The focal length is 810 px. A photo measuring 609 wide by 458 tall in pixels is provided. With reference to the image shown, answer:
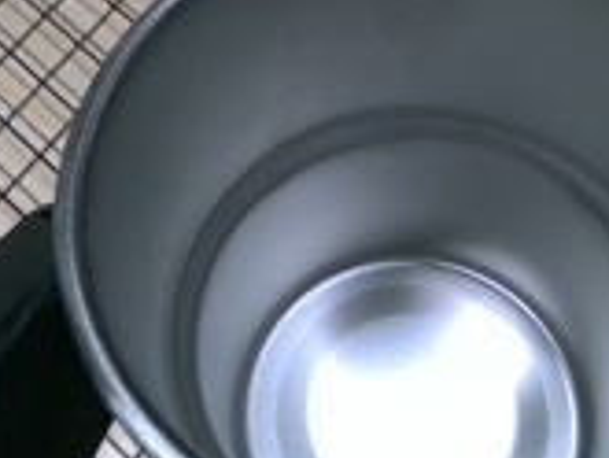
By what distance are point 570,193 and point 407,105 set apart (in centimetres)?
2.4

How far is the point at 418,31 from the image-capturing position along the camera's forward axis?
0.094 meters

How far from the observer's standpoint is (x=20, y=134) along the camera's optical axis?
0.647 feet

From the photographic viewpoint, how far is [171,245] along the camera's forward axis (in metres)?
0.090

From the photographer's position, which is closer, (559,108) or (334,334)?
(559,108)

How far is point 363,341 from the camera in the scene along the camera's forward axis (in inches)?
4.86

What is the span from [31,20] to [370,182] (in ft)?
0.435

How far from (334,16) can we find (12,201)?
0.129m

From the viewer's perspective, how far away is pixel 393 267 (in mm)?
124

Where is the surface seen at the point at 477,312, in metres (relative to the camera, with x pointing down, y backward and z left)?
(0.013, -0.123, -0.027)

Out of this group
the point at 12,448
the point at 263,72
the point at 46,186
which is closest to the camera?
the point at 12,448

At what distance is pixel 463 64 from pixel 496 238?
0.099ft

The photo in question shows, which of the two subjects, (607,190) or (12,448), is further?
(607,190)

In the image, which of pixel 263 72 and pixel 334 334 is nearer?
pixel 263 72

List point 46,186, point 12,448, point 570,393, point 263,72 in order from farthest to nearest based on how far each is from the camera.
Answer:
point 46,186 > point 570,393 > point 263,72 > point 12,448

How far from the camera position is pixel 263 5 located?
0.282ft

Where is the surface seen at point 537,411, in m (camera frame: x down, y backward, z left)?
(0.026, -0.116, -0.034)

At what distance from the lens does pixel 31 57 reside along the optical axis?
0.205 metres

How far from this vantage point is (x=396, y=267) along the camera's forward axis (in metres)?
0.124

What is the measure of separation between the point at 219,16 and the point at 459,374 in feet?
0.214

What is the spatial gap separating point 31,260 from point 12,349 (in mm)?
12

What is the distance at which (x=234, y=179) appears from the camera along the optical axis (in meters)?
0.099

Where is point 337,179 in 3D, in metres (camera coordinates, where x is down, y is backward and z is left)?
(-0.007, -0.111, -0.005)
